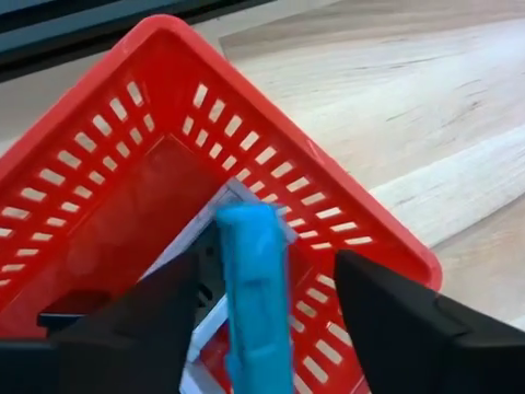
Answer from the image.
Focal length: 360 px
Question: Say how far the tool tip is from the red tray near (93, 197). In centimetres, please. Just the number.
Answer: 7.2

